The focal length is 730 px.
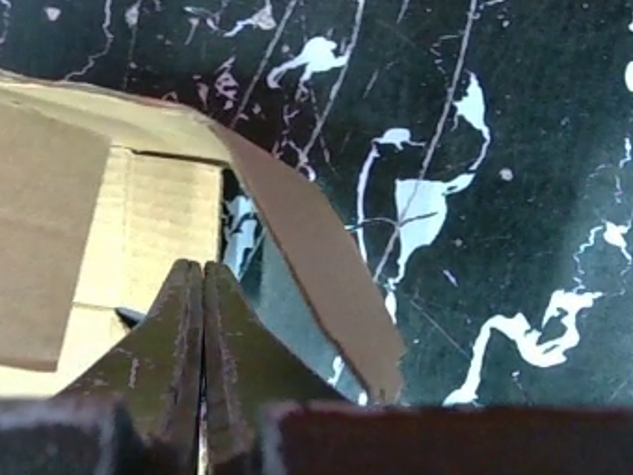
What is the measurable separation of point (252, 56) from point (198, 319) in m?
0.10

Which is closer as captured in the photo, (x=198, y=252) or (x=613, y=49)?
(x=613, y=49)

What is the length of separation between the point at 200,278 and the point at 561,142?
0.327 ft

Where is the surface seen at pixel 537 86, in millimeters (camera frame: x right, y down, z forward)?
(53, -37, 183)

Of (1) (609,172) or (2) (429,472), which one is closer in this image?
(2) (429,472)

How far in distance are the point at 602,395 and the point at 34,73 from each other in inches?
7.04

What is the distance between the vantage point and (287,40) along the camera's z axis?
0.19 metres

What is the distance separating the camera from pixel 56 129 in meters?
0.13

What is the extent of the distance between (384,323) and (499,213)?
0.130 feet

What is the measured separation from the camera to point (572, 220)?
186 mm

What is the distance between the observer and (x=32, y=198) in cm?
12.6

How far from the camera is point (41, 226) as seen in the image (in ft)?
0.41

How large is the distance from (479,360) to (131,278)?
9.8 cm

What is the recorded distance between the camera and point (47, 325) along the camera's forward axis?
0.12m

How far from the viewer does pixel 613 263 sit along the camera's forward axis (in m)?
0.18

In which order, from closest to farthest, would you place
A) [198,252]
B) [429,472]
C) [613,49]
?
[429,472], [613,49], [198,252]

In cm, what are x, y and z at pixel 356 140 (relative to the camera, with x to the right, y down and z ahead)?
(1.0, -2.6, 19.4)

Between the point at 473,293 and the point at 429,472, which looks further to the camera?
the point at 473,293

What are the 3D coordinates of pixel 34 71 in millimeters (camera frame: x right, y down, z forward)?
(-86, -50, 211)

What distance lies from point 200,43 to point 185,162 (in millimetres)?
34

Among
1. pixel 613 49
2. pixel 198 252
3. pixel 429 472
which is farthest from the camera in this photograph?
pixel 198 252

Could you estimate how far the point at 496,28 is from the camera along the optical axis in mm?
183

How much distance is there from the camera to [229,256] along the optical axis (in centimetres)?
20.5
